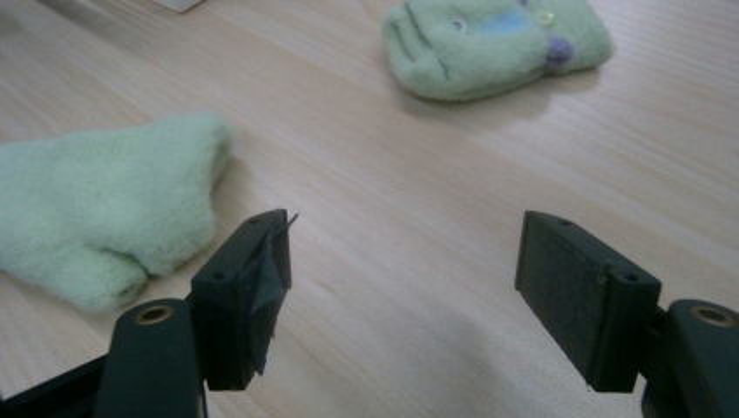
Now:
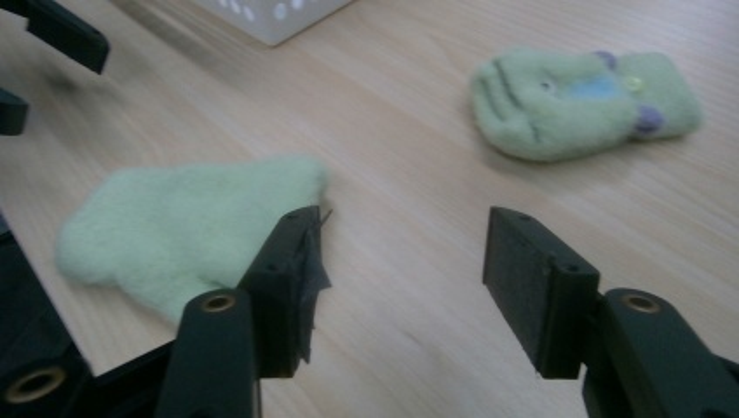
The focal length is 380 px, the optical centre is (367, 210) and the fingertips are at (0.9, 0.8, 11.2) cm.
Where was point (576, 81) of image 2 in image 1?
[486, 17]
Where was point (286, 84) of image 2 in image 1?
[196, 49]
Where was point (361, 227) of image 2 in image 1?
[273, 182]
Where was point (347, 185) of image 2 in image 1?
[259, 143]
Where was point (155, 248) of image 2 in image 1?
[36, 219]
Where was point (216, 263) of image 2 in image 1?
[103, 228]
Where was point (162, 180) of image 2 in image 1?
[47, 149]
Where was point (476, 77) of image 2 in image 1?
[387, 22]
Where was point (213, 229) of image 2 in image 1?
[101, 193]
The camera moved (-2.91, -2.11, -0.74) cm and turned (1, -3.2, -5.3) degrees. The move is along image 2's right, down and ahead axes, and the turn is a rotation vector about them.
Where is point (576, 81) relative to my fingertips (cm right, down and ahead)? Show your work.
In image 1: (486, 17)
Lens distortion: small
Corrected for the turn = (486, 17) rotated by (-1, 3.2, 5.3) degrees = (526, 34)
Disparity in x = 526 - 576 = -50 px
Pixels from centre = 526 - 367 = 159 px
Depth = (focal length * move right - pixels from centre * move ahead) / disparity = (380 * (-2.91) - 159 * (-0.74)) / (-50) = (-1105.8 - (-117.66)) / (-50) = -988.14 / (-50) = 19.8 cm
Right of the camera = (x - centre x) * depth / focal length = (576 - 367) * 19.8 / 380 = 10.9 cm
Down from the camera = (y - centre y) * depth / focal length = (81 - 210) * 19.8 / 380 = -6.7 cm
From the fingertips = (right, down, depth) - fingertips = (10.9, -6.7, 19.8) - (0.9, 0.8, 11.2) = (10.0, -7.5, 8.6) cm
Is that point where the fingertips would close? no
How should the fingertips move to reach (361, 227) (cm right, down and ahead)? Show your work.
In image 1: (273, 182)
Lens distortion: small
Corrected for the turn = (273, 182) rotated by (-1, 3.2, 5.3) degrees = (298, 181)
Disparity in x = 298 - 361 = -63 px
Pixels from centre = 298 - 367 = -69 px
Depth = (focal length * move right - pixels from centre * move ahead) / disparity = (380 * (-2.91) - (-69) * (-0.74)) / (-63) = (-1105.8 - 51.06) / (-63) = -1156.86 / (-63) = 18.4 cm
Right of the camera = (x - centre x) * depth / focal length = (361 - 367) * 18.4 / 380 = -0.3 cm
Down from the camera = (y - centre y) * depth / focal length = (227 - 210) * 18.4 / 380 = 0.8 cm
From the fingertips = (right, down, depth) - fingertips = (-0.3, 0.8, 18.4) - (0.9, 0.8, 11.2) = (-1.2, 0.0, 7.2) cm
Is that point where the fingertips would close? no
